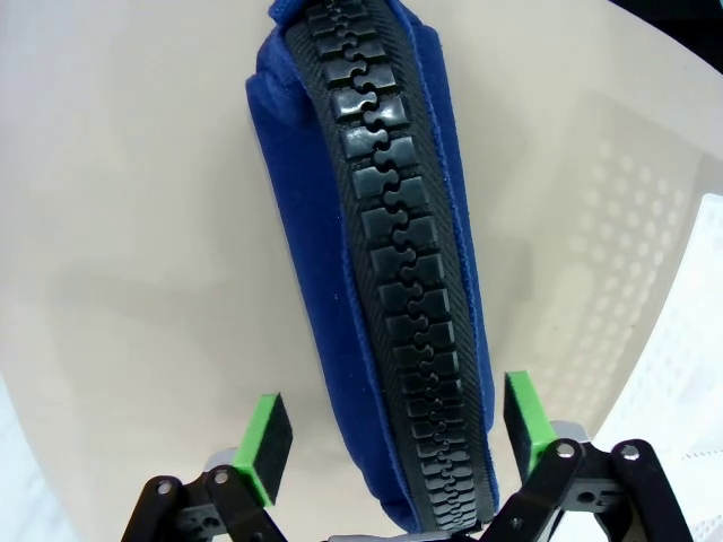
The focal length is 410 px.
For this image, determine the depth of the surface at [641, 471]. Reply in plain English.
The surface at [641, 471] lies at roughly 7.4 cm from the camera.
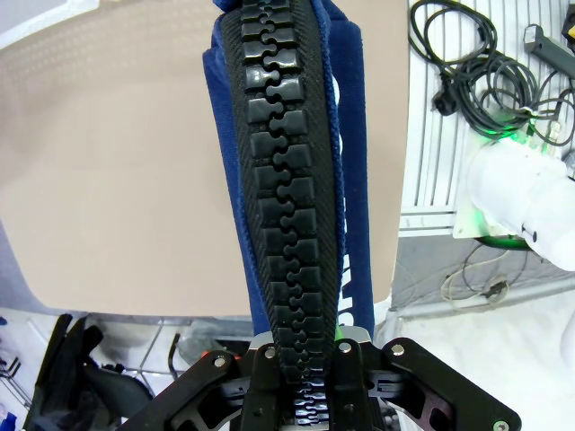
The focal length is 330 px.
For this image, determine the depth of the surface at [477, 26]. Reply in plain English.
The surface at [477, 26] lies at roughly 39.4 cm from the camera.
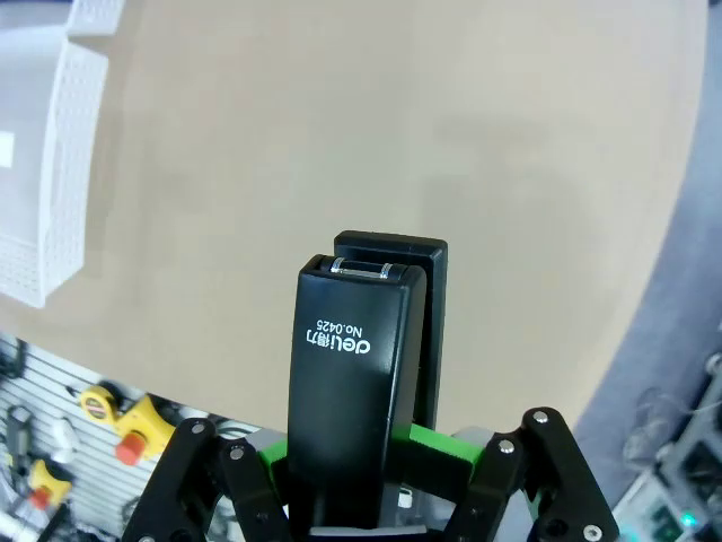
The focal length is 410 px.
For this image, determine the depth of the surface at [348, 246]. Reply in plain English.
The surface at [348, 246] lies at roughly 10.8 cm from the camera.
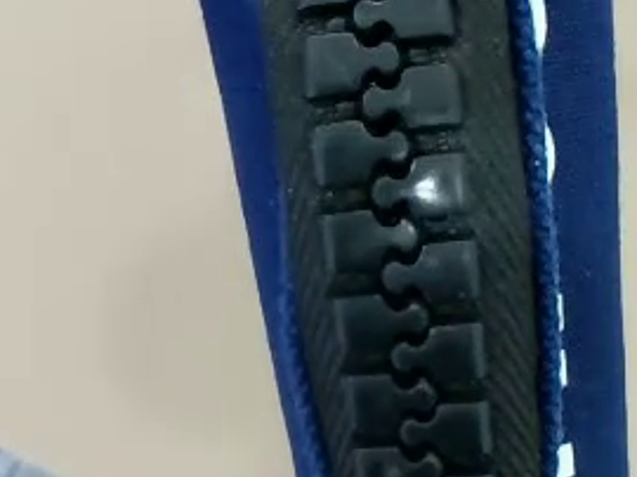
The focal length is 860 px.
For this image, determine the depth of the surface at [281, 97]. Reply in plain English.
The surface at [281, 97] lies at roughly 7.3 cm from the camera.
